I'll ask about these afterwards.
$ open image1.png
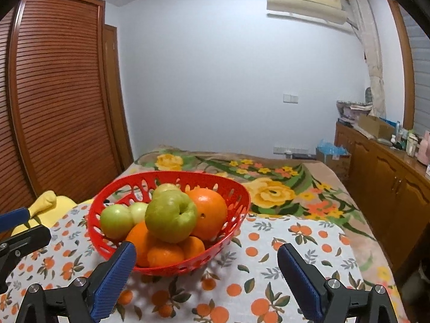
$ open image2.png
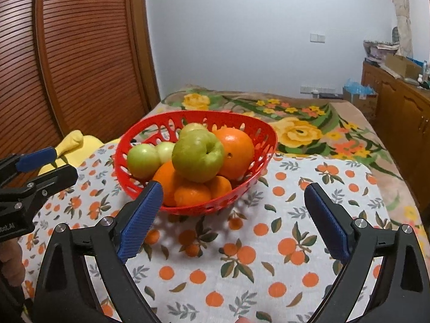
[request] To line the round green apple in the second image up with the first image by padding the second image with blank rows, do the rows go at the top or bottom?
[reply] top
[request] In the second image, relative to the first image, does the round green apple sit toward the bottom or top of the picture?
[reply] top
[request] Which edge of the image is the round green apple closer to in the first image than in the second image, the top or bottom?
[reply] bottom
